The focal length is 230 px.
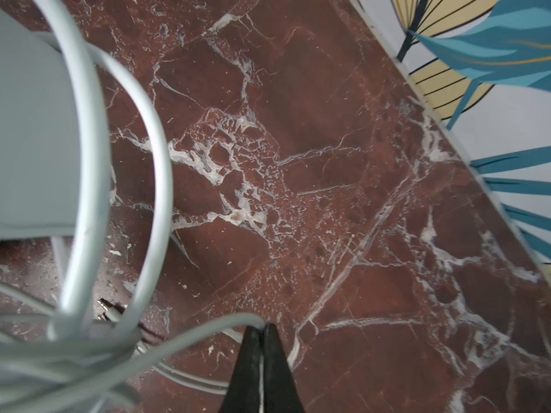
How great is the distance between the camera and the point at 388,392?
0.267 meters

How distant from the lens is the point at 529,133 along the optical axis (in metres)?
0.274

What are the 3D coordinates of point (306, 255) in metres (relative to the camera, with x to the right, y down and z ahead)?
(0.034, 0.052, 0.265)

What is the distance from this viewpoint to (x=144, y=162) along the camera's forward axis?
0.795 feet

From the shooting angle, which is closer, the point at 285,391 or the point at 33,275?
the point at 285,391

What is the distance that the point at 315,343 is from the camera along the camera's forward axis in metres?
0.257

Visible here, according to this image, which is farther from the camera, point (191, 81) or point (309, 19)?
point (309, 19)

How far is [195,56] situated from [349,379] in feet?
1.252

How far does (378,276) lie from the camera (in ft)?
0.911

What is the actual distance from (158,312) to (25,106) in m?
0.212

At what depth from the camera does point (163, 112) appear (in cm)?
25.1

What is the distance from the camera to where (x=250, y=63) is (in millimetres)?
275

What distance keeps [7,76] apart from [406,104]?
1.175ft

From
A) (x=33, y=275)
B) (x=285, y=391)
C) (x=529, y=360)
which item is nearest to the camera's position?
(x=285, y=391)

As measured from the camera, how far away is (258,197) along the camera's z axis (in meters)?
0.261

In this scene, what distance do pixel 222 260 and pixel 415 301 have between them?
22.6 centimetres

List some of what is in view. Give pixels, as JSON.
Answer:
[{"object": "white cable", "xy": [149, 179]}]

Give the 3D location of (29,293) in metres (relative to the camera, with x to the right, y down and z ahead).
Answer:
(-0.241, 0.079, 0.211)
